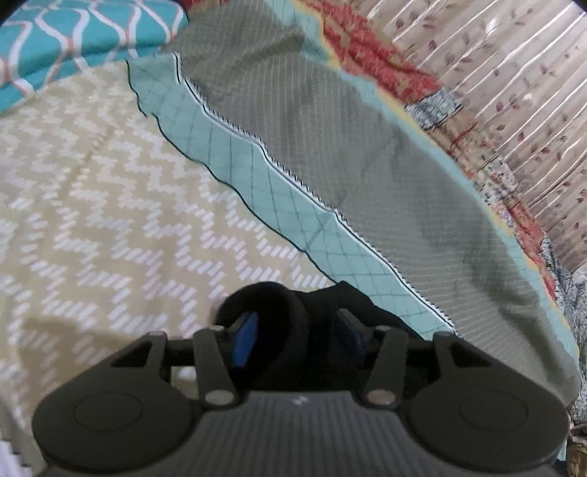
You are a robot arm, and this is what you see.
Q1. The surface at x=120, y=89 is how far from the camera? (in cm) A rough figure will do.
A1. 26

Q2. Can you tell me whether the surface at x=126, y=289 or the surface at x=486, y=269 is closer to the camera?
A2. surface at x=126, y=289

Q3. So how much further back is the surface at x=338, y=92 than the surface at x=235, y=91, then? (in cm) A rough figure will do.
A3. 6

Q4. Quick one: depth of the surface at x=485, y=235? (in cm) A rough figure will do.
A4. 41

Q5. camera to the surface at x=332, y=180 distance pls
(in cm) A rough figure will do.
A5. 36

